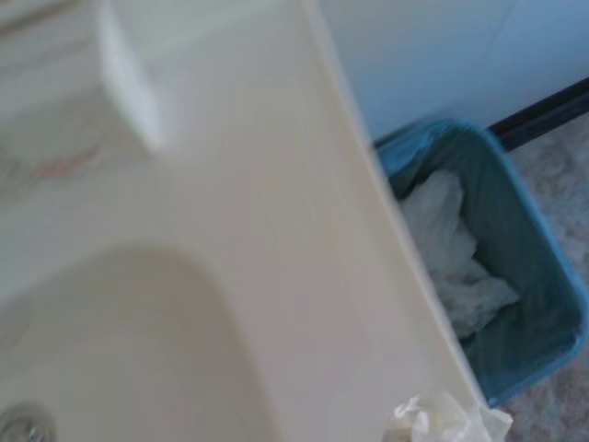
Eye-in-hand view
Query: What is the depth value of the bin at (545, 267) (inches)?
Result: 32.3 in
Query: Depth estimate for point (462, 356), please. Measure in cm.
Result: 93.5 cm
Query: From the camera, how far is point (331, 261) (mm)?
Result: 427 mm
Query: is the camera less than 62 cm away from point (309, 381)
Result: Yes
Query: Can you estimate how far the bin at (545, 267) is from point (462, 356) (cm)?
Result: 21.6 cm
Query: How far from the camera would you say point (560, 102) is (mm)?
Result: 1219 mm
